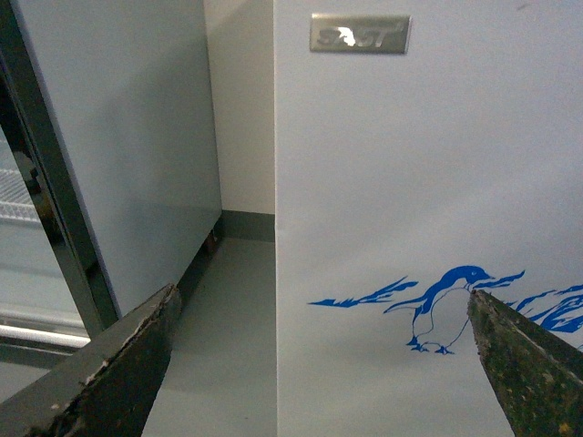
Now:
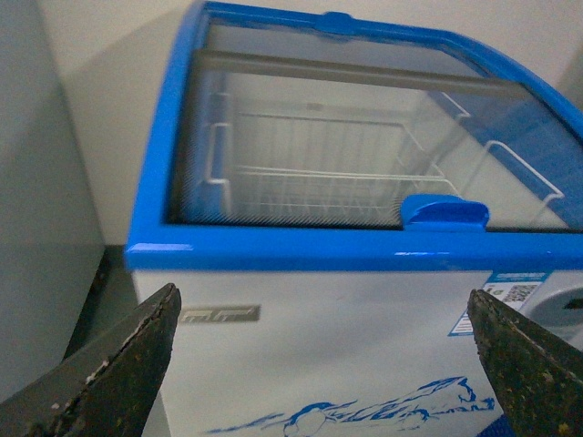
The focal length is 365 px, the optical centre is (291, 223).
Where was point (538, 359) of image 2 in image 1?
on the gripper
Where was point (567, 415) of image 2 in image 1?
on the gripper
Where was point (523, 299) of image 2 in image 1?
out of view
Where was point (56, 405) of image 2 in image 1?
on the gripper
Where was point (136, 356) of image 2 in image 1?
on the gripper
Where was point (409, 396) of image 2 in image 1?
hidden
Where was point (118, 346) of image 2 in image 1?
on the gripper
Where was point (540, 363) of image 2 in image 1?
on the gripper
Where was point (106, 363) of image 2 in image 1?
on the gripper
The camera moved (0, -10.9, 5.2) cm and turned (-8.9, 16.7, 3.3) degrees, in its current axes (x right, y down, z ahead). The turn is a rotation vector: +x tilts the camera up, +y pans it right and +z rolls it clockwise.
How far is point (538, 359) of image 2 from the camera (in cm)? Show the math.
Match in image 1: it moves with the camera, so can't triangulate
Estimated depth ≈ 7.5 cm
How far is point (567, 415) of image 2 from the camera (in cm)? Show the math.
Match in image 1: it moves with the camera, so can't triangulate
Estimated depth ≈ 6.9 cm
